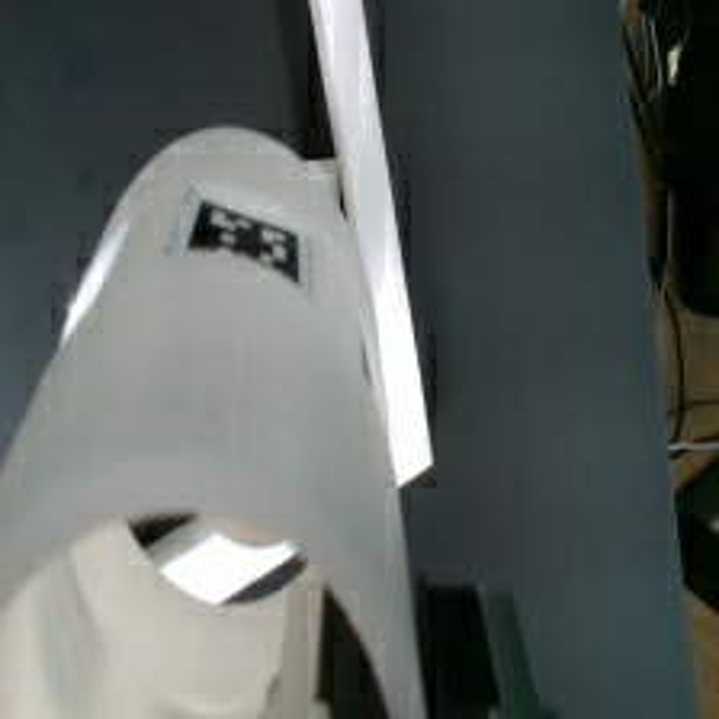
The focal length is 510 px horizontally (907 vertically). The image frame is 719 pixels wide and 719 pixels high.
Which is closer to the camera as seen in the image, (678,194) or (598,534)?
(598,534)

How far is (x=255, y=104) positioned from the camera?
0.881 ft

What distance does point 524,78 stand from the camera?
296mm

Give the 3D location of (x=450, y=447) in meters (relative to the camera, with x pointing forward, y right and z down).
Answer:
(0.303, 0.052, 0.032)

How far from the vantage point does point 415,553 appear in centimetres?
30.4

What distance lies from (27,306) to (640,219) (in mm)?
347

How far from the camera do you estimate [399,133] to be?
0.28m

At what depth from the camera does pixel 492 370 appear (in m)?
0.30

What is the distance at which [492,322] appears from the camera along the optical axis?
0.30 meters

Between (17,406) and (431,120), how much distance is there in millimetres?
234

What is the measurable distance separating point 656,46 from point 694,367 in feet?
1.32

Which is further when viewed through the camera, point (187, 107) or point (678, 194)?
point (678, 194)

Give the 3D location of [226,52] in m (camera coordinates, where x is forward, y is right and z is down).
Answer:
(0.264, -0.072, -0.088)

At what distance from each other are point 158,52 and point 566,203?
0.23 meters

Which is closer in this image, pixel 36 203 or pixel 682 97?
pixel 36 203

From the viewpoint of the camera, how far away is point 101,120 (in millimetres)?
256

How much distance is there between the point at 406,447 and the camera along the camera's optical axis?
26.5 centimetres
